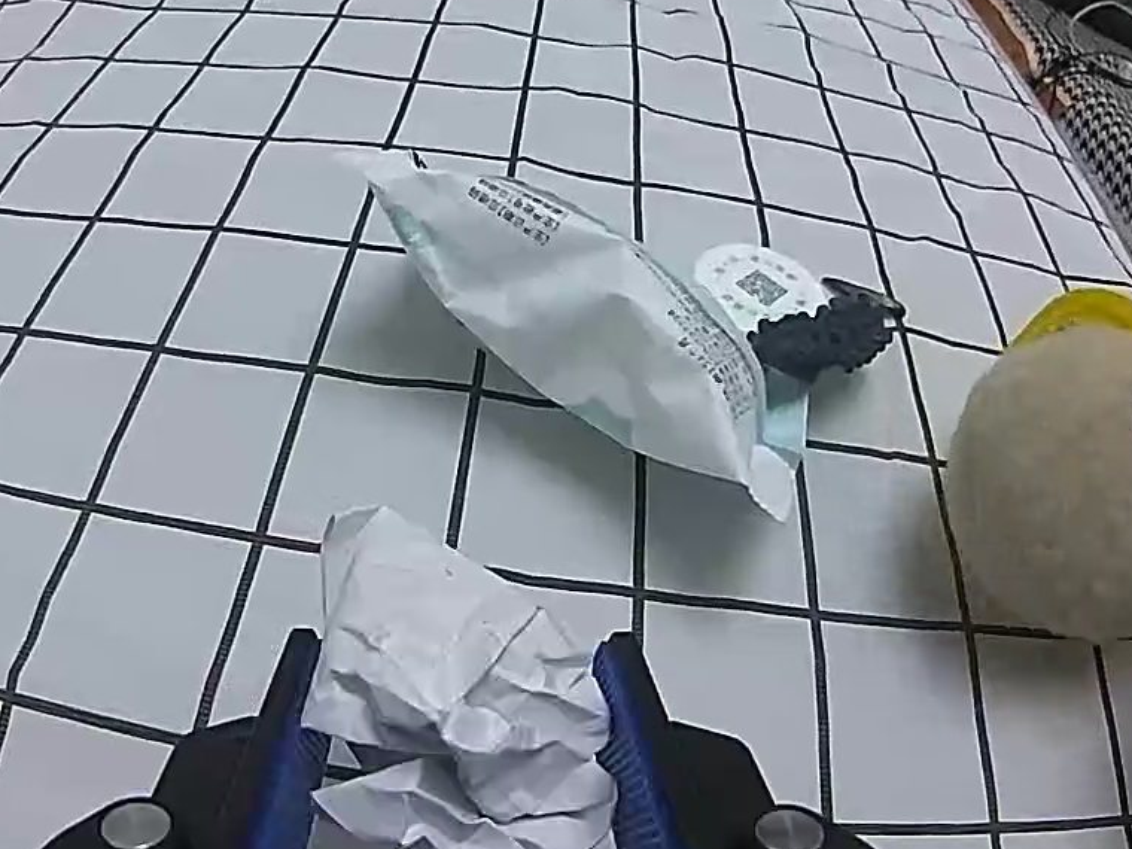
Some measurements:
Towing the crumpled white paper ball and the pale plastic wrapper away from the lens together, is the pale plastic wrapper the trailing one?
no
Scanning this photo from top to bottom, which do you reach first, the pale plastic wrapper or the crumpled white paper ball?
the pale plastic wrapper
